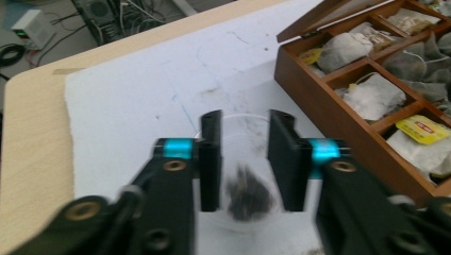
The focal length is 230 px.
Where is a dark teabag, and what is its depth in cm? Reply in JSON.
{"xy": [251, 204], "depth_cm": 20.2}
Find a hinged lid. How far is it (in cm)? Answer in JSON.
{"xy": [307, 22], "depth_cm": 20.7}
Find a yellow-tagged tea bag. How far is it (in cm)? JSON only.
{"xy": [427, 132], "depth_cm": 18.6}
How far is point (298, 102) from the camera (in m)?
0.268
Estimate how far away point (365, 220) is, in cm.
5.3
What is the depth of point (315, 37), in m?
0.265
